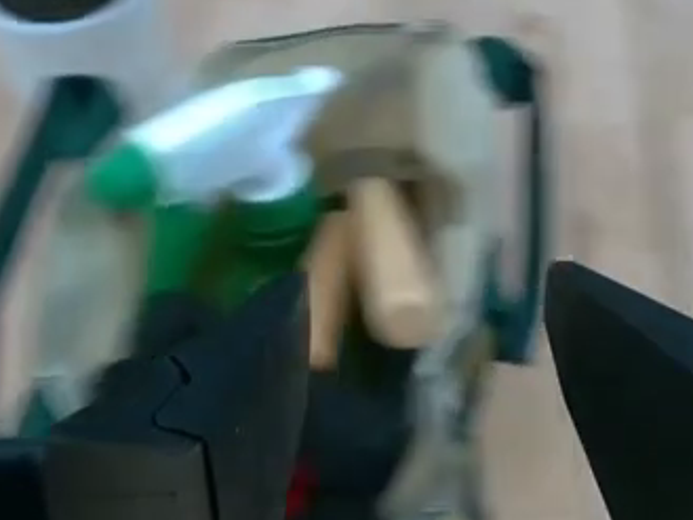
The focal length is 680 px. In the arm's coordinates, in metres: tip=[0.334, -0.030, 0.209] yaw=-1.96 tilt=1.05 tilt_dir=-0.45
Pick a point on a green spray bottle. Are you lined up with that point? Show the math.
Green spray bottle: pixel (207, 184)
Spot straight below the gripper: (362, 466)
Error right in the image ≈ -0.049 m
Error up in the image ≈ 0.070 m
Image right, in the arm's axes = (cos(yaw), sin(yaw)) = (cos(-1.96), sin(-1.96)) = (-0.379, -0.925)
Image up, in the arm's axes = (-sin(yaw), cos(yaw)) = (0.925, -0.379)
Move = error right · image right + error up · image up = -0.049 · (-0.379, -0.925) + 0.070 · (0.925, -0.379) = (0.083, 0.019) m
Goal = tip + move = (0.334, -0.030) + (0.083, 0.019) = (0.417, -0.011) m
Length of the move = √(0.083² + 0.019²) = 0.085 m
Lined up (within 0.02 m)? 0.085 ≥ 0.02, so no
